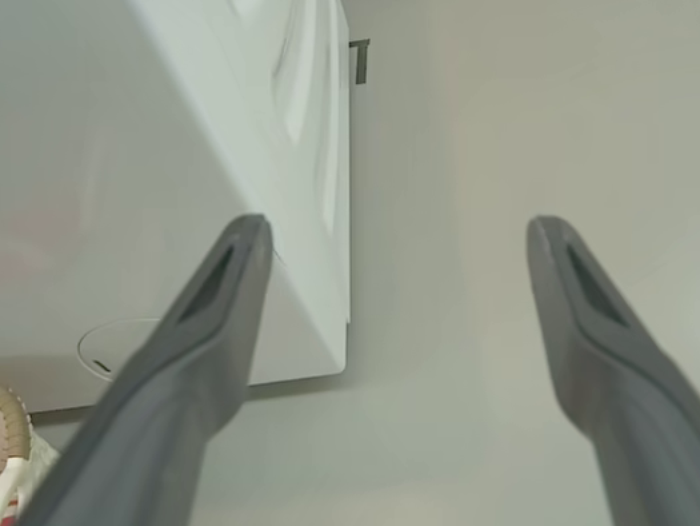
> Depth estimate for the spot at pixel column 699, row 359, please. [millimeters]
Somewhere near 456 mm.
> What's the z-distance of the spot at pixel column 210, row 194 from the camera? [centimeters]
32.6 cm, roughly.
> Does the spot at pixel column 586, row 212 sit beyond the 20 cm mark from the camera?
yes
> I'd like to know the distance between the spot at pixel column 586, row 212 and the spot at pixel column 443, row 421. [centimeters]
I get 22.2 cm.
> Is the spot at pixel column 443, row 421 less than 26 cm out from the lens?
no
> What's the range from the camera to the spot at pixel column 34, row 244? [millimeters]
It's roughly 349 mm from the lens.
